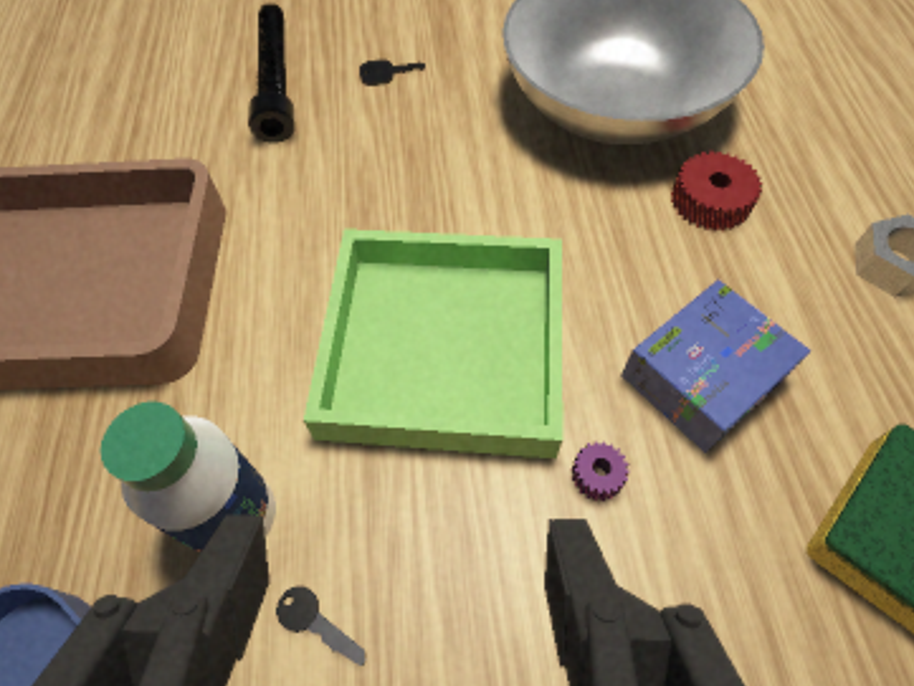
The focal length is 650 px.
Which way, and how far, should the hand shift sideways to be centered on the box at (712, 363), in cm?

13.9 centimetres to the right.

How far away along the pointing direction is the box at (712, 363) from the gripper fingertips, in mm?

167 millimetres.

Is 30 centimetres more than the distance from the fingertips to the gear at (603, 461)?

Yes.

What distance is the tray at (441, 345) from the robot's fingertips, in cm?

21.0 centimetres.

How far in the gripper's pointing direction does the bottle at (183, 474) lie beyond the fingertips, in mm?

77 millimetres.

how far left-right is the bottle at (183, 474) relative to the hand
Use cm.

8.7 centimetres to the left.

